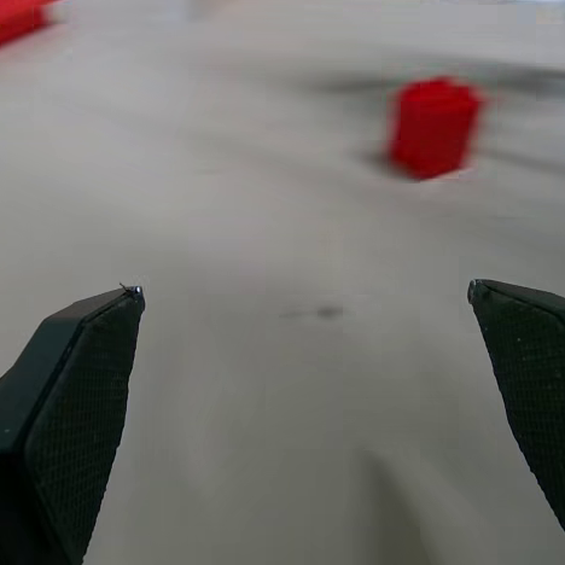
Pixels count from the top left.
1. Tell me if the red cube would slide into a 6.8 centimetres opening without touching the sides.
Yes.
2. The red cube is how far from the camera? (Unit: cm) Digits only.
22
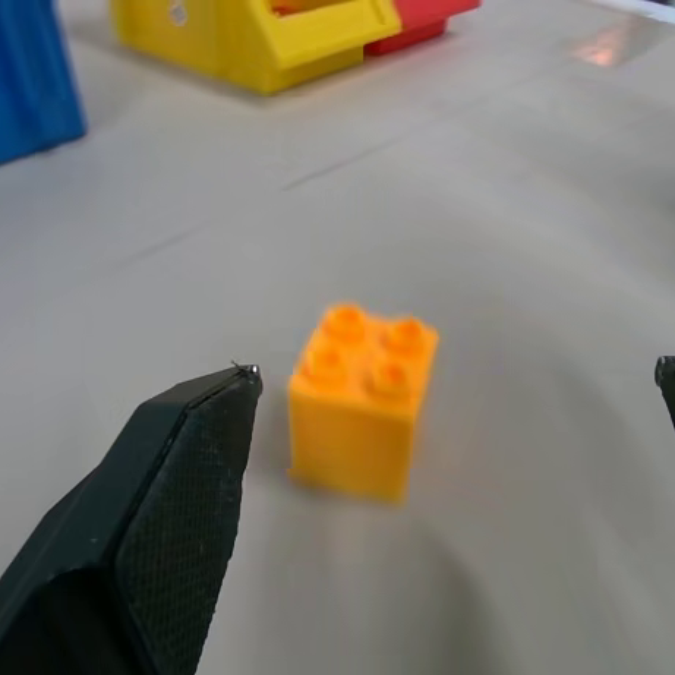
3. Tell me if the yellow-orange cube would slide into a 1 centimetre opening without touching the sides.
No.
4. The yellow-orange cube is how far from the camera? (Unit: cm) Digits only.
13
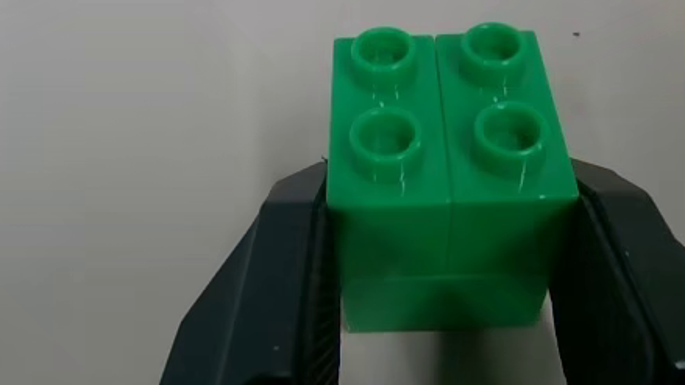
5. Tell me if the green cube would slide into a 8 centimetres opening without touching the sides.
Yes.
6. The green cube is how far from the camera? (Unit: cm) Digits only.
8
